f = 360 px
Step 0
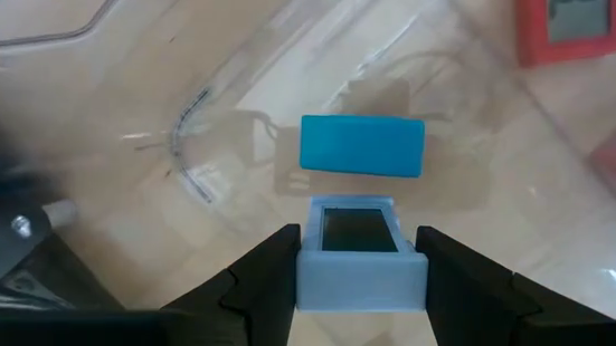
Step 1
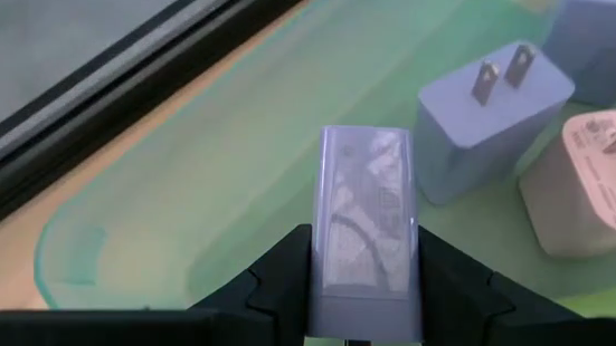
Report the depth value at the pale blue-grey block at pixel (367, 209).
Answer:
about 3.6 inches
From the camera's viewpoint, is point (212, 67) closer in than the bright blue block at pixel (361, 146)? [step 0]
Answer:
nope
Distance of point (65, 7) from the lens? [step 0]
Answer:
about 7.0 inches
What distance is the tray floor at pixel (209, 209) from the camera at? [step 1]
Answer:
about 6.8 inches
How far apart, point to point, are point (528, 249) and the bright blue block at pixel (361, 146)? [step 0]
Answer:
about 4.6 inches
